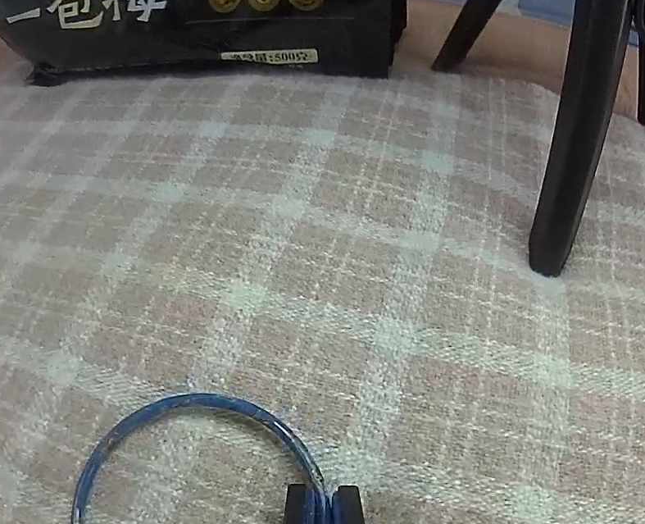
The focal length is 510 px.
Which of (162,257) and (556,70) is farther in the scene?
(556,70)

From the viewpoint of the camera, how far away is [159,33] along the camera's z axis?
0.232m

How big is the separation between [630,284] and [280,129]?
149mm

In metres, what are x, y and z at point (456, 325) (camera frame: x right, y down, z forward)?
(0.040, 0.018, 0.145)

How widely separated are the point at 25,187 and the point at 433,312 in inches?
7.23

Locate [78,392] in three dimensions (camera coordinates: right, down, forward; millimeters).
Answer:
(-74, 37, 136)

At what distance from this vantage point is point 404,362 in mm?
138

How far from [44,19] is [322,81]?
0.164m

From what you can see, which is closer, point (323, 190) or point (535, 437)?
point (535, 437)

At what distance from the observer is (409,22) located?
0.273m

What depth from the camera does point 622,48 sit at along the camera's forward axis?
132 millimetres

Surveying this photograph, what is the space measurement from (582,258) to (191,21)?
0.667ft

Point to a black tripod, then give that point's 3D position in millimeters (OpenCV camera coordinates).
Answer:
(579, 125), at (83, -48, 146)

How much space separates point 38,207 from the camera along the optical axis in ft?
0.629

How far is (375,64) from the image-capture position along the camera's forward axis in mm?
230

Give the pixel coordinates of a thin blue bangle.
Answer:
(112, 477)

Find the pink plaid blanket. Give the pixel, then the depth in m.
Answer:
(473, 387), 0.132 m

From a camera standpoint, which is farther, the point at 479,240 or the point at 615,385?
the point at 479,240

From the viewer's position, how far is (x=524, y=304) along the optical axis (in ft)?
0.488

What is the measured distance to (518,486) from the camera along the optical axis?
11.3 cm
